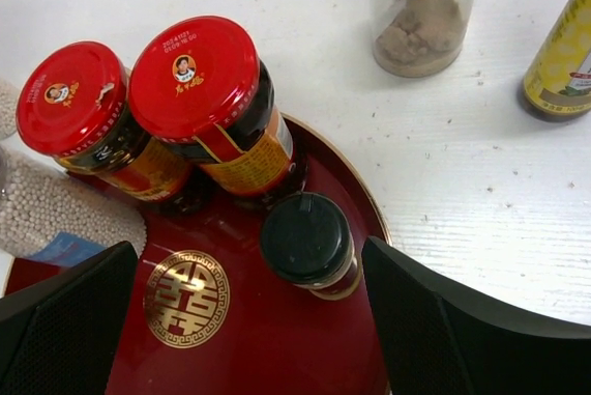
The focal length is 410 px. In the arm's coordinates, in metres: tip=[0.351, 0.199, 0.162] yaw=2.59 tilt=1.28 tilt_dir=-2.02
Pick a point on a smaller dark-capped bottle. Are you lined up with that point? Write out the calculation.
Smaller dark-capped bottle: pixel (306, 243)
Spot straight below the gripper: (273, 266)
Error right in the picture ≈ 0.015 m
Error up in the picture ≈ 0.008 m
Picture right, in the arm's axes = (cos(yaw), sin(yaw)) = (cos(2.59), sin(2.59)) = (-0.852, 0.524)
Picture up, in the arm's axes = (-sin(yaw), cos(yaw)) = (-0.524, -0.852)
Move = error right · picture right + error up · picture up = 0.015 · (-0.852, 0.524) + 0.008 · (-0.524, -0.852) = (-0.017, 0.001) m
Goal = tip + move = (0.351, 0.199) + (-0.017, 0.001) = (0.334, 0.200) m
Length of the move = √((-0.017)² + 0.001²) = 0.017 m
Lined up (within 0.02 m)? 0.017 < 0.02, so yes
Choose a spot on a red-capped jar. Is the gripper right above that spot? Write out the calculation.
Red-capped jar: pixel (201, 87)
Spot straight below the gripper: (273, 266)
Error right in the picture ≈ -0.022 m
Error up in the picture ≈ 0.076 m
Picture right, in the arm's axes = (cos(yaw), sin(yaw)) = (cos(2.59), sin(2.59)) = (-0.852, 0.524)
Picture up, in the arm's axes = (-sin(yaw), cos(yaw)) = (-0.524, -0.852)
Move = error right · picture right + error up · picture up = -0.022 · (-0.852, 0.524) + 0.076 · (-0.524, -0.852) = (-0.021, -0.076) m
Goal = tip + move = (0.351, 0.199) + (-0.021, -0.076) = (0.330, 0.123) m
Length of the move = √((-0.021)² + (-0.076)²) = 0.079 m
Lined up (within 0.02 m)? 0.079 ≥ 0.02, so no
